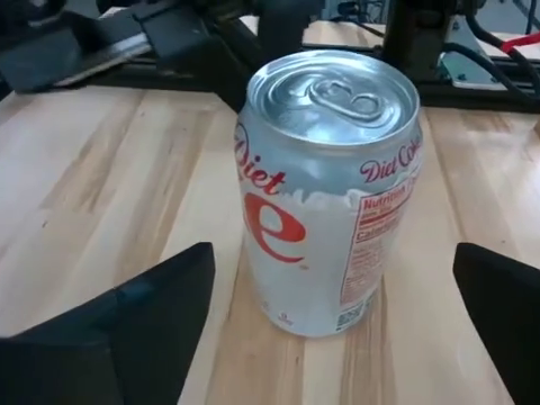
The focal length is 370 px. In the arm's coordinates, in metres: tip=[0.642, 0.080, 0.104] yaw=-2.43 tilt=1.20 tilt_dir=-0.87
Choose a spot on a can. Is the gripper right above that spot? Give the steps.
Can: pixel (329, 203)
Going straight down, the gripper lands at: (326, 383)
Offset right in the image ≈ -0.005 m
Offset up in the image ≈ 0.012 m
Image right, in the arm's axes = (cos(yaw), sin(yaw)) = (cos(-2.43), sin(-2.43)) = (-0.757, -0.653)
Image up, in the arm's axes = (-sin(yaw), cos(yaw)) = (0.653, -0.757)
Move = offset right · image right + offset up · image up = -0.005 · (-0.757, -0.653) + 0.012 · (0.653, -0.757) = (0.012, -0.006) m
Target = tip + move = (0.642, 0.080) + (0.012, -0.006) = (0.654, 0.074) m
Distance to move = √(0.012² + (-0.006)²) = 0.013 m
Lined up (within 0.02 m)? 0.013 < 0.02, so yes
